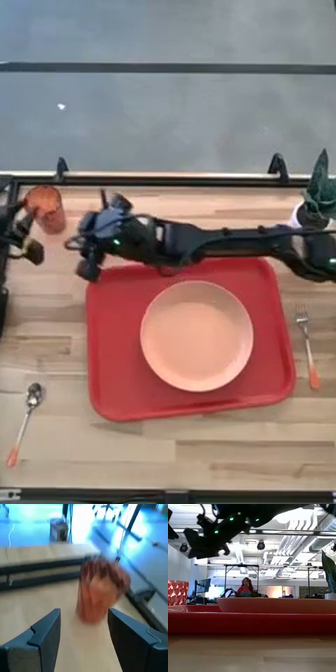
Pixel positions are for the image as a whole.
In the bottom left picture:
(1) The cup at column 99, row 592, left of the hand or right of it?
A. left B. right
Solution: B
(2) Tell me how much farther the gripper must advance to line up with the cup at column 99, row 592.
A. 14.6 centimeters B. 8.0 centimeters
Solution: A
